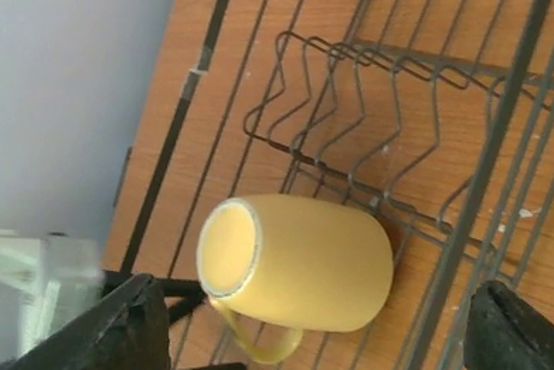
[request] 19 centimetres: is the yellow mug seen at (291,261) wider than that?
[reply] Nope.
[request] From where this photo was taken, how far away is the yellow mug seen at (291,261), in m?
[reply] 0.302
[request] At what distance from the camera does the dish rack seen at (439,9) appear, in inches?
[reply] 15.7
